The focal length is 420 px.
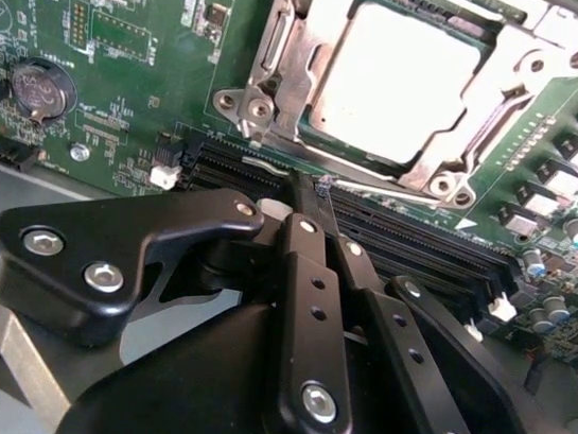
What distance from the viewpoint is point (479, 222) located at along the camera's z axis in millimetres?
167

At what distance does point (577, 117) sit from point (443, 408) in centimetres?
11.2

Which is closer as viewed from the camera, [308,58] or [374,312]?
[374,312]

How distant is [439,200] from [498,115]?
37 mm

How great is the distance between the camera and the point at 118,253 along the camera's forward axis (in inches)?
3.02

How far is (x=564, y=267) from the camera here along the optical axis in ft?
0.575

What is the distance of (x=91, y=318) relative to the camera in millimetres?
65

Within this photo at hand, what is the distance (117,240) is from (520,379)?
0.196 meters

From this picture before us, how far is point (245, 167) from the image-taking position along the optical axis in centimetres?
16.1

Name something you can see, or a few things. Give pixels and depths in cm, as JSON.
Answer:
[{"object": "cpu cover", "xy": [322, 30], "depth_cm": 12.3}]

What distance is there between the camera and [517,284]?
0.535 feet

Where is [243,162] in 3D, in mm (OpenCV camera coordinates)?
(-18, -21, 160)

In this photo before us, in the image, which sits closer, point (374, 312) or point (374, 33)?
point (374, 312)

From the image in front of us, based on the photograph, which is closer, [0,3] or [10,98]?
[0,3]

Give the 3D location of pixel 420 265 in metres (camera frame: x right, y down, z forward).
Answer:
(0.055, 0.020, 0.177)

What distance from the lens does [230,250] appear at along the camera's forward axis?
0.106 metres

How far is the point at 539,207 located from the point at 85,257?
14.7 cm

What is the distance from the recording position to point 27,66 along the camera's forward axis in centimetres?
14.4
